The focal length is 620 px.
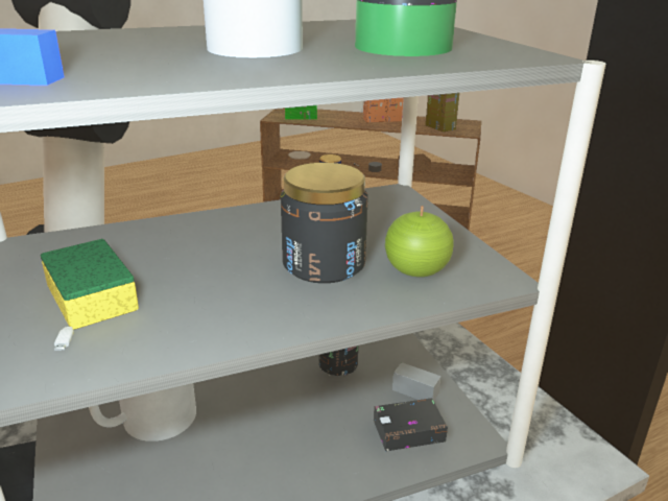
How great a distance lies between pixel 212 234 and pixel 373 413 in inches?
11.58

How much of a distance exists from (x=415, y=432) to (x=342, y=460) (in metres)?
0.09

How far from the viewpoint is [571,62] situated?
50.6cm

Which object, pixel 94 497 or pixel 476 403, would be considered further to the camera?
pixel 476 403

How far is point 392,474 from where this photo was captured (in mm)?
676

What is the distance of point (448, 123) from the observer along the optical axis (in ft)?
7.25

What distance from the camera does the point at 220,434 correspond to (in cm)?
72.5

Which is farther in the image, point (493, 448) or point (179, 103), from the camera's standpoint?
point (493, 448)

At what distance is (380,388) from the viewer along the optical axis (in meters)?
0.80

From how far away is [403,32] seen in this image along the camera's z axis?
1.683 feet

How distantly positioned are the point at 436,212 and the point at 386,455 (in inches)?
11.69

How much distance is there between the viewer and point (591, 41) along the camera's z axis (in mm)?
1504

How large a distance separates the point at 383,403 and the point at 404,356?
103 millimetres

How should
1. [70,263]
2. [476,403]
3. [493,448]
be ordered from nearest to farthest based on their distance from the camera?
[70,263] < [493,448] < [476,403]

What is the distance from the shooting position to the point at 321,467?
68.4 cm

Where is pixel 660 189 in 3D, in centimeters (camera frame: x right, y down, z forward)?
(75.5, -14.1, 142.5)

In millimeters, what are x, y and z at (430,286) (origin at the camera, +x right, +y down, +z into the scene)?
(95, 36, 609)

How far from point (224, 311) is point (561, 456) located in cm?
43.9

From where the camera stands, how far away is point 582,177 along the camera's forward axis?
161.3cm

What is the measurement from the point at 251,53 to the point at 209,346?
246 millimetres

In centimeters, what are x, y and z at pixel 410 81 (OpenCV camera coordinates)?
(5.6, -12.4, 45.2)

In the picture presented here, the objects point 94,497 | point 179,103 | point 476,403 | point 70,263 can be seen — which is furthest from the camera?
point 476,403
